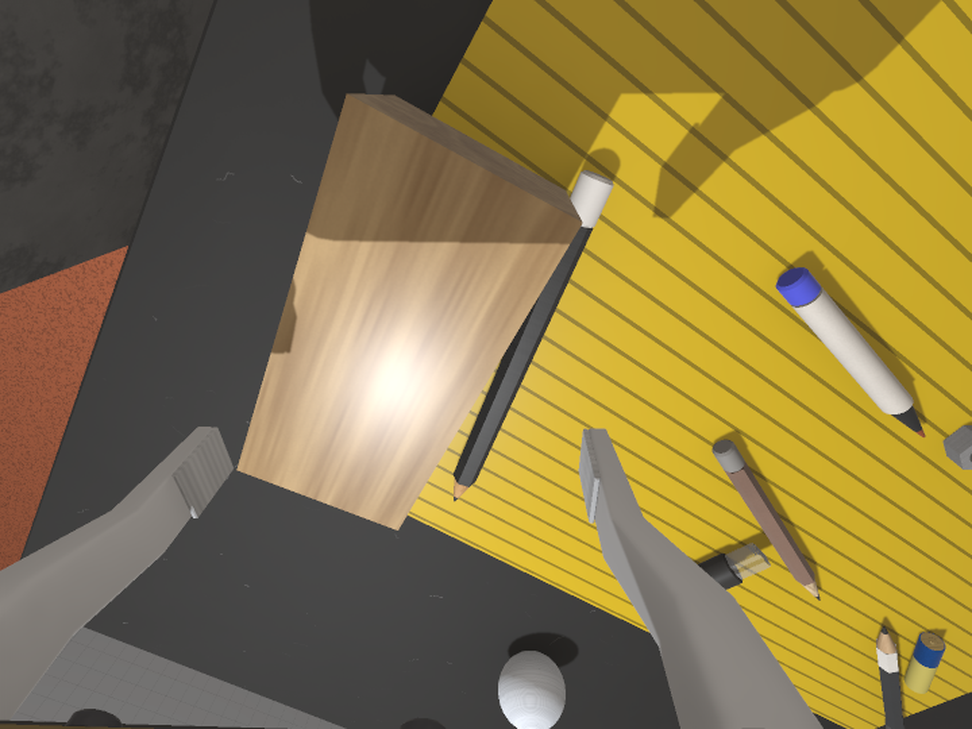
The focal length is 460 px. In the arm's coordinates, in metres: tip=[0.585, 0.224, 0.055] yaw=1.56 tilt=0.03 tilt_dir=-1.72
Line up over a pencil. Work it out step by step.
Pencil: at (529, 335)
Spot straight below the gripper: (420, 389)
Offset right in the picture ≈ 0.033 m
Offset up in the picture ≈ 0.000 m
Picture right, in the arm's axes = (cos(yaw), sin(yaw)) = (cos(1.56), sin(1.56)) = (0.011, 1.000)
Picture up, in the arm's axes = (-sin(yaw), cos(yaw)) = (-1.000, 0.011)
Move = offset right · picture right + offset up · picture up = 0.033 · (0.011, 1.000) + 0.000 · (-1.000, 0.011) = (0.000, 0.033) m
Goal = tip + move = (0.585, 0.224) + (0.000, 0.033) = (0.585, 0.257) m
Distance to move = √(0.000² + 0.033²) = 0.033 m
Lined up before the move (within 0.02 m)? 0.033 ≥ 0.02, so no
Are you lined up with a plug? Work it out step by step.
Plug: at (736, 566)
Spot straight below the gripper: (420, 389)
Offset right in the picture ≈ 0.133 m
Offset up in the picture ≈ -0.122 m
Picture right, in the arm's axes = (cos(yaw), sin(yaw)) = (cos(1.56), sin(1.56)) = (0.011, 1.000)
Picture up, in the arm's axes = (-sin(yaw), cos(yaw)) = (-1.000, 0.011)
Move = offset right · picture right + offset up · picture up = 0.133 · (0.011, 1.000) + (-0.122) · (-1.000, 0.011) = (0.123, 0.132) m
Goal = tip + move = (0.585, 0.224) + (0.123, 0.132) = (0.708, 0.356) m
Distance to move = √(0.123² + 0.132²) = 0.180 m
Lined up (within 0.02 m)? 0.180 ≥ 0.02, so no
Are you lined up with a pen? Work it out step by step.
Pen: at (848, 344)
Spot straight below the gripper: (420, 389)
Offset right in the picture ≈ 0.142 m
Offset up in the picture ≈ -0.002 m
Picture right, in the arm's axes = (cos(yaw), sin(yaw)) = (cos(1.56), sin(1.56)) = (0.011, 1.000)
Picture up, in the arm's axes = (-sin(yaw), cos(yaw)) = (-1.000, 0.011)
Move = offset right · picture right + offset up · picture up = 0.142 · (0.011, 1.000) + (-0.002) · (-1.000, 0.011) = (0.004, 0.142) m
Goal = tip + move = (0.585, 0.224) + (0.004, 0.142) = (0.589, 0.366) m
Distance to move = √(0.004² + 0.142²) = 0.142 m
Lined up (within 0.02 m)? 0.142 ≥ 0.02, so no
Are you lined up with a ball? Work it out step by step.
Ball: at (531, 690)
Spot straight below the gripper: (420, 389)
Offset right in the picture ≈ 0.038 m
Offset up in the picture ≈ -0.213 m
Picture right, in the arm's axes = (cos(yaw), sin(yaw)) = (cos(1.56), sin(1.56)) = (0.011, 1.000)
Picture up, in the arm's axes = (-sin(yaw), cos(yaw)) = (-1.000, 0.011)
Move = offset right · picture right + offset up · picture up = 0.038 · (0.011, 1.000) + (-0.213) · (-1.000, 0.011) = (0.213, 0.036) m
Goal = tip + move = (0.585, 0.224) + (0.213, 0.036) = (0.798, 0.260) m
Distance to move = √(0.213² + 0.036²) = 0.216 m
Lined up (within 0.02 m)? 0.216 ≥ 0.02, so no
